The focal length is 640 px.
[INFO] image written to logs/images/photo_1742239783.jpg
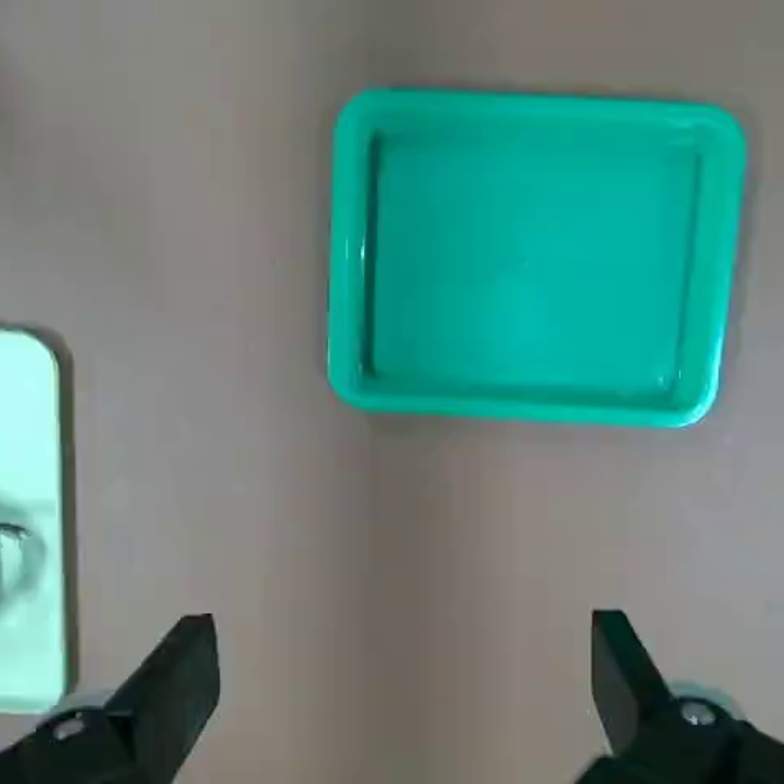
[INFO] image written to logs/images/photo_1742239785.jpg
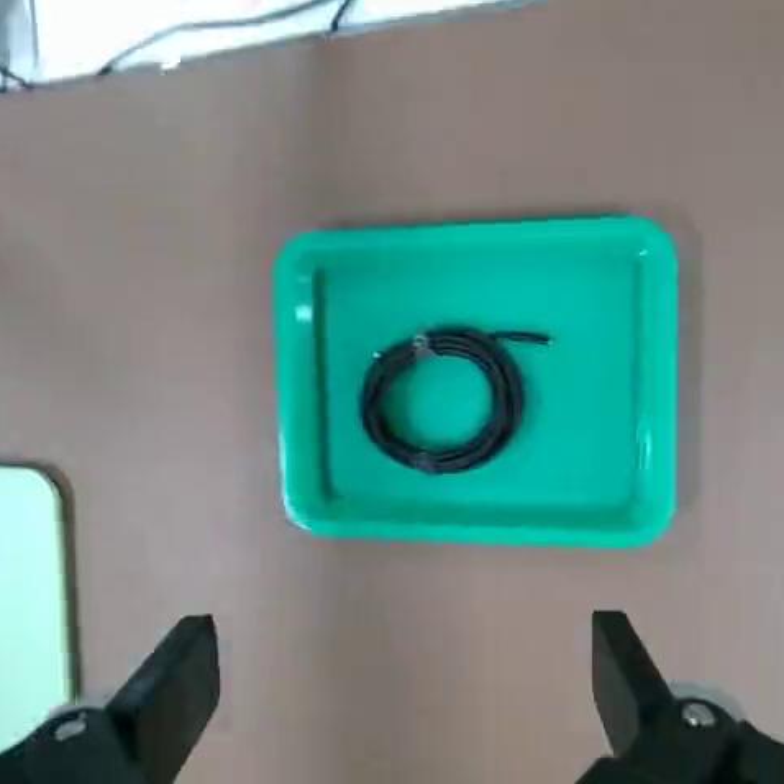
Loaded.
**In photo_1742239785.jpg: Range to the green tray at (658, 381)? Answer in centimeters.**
50.9 centimeters.

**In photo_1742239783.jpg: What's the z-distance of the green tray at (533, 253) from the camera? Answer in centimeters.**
55.1 centimeters.

